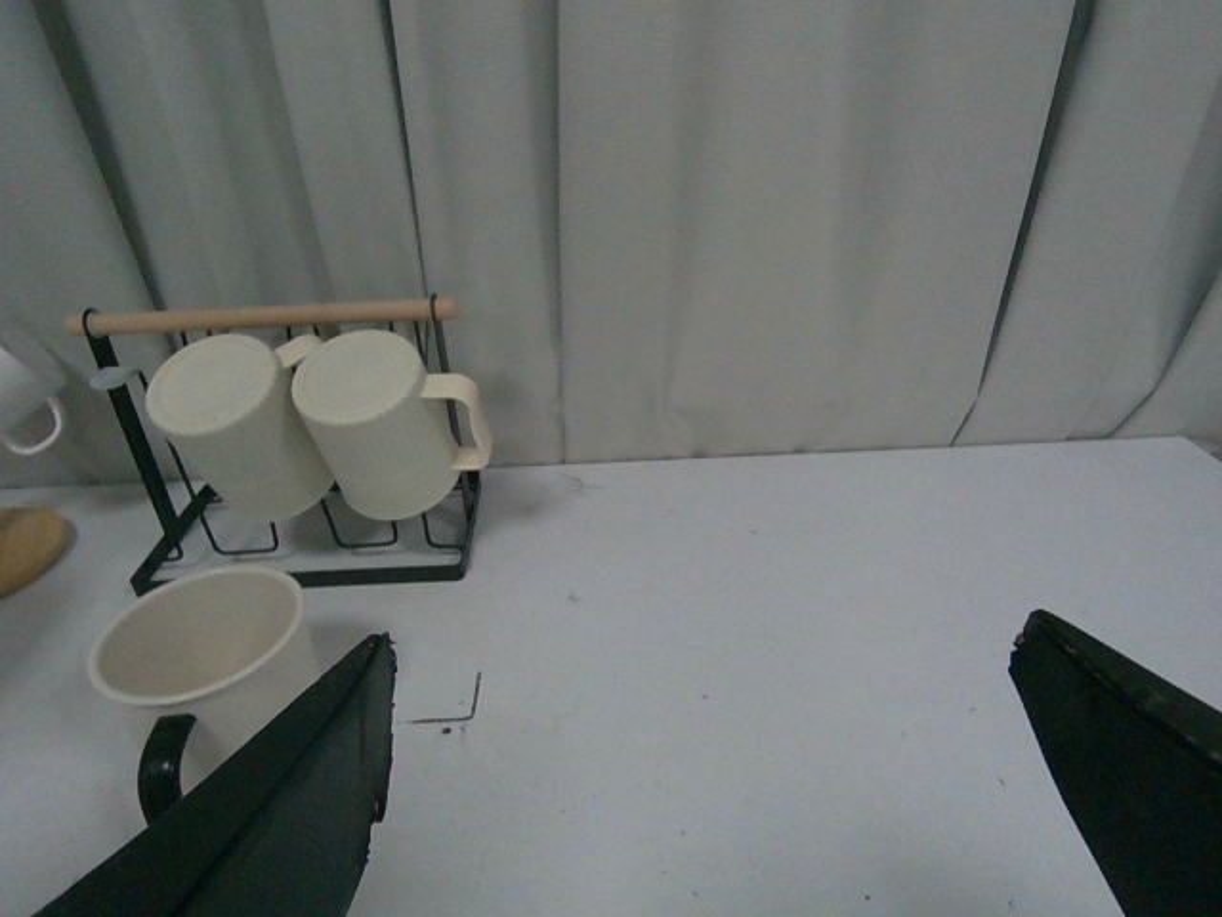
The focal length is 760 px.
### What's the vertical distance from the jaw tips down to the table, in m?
Around 0.262 m

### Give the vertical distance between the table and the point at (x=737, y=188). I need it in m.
Around 0.232 m

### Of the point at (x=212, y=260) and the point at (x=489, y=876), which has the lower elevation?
The point at (x=489, y=876)

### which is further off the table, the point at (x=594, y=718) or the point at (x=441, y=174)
The point at (x=441, y=174)

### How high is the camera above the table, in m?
Around 0.333 m

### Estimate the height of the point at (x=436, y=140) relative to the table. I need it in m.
Around 0.269 m

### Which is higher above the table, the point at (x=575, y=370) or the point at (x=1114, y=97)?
The point at (x=1114, y=97)

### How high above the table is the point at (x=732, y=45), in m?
Around 0.317 m

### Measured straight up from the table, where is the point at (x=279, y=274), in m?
Around 0.182 m

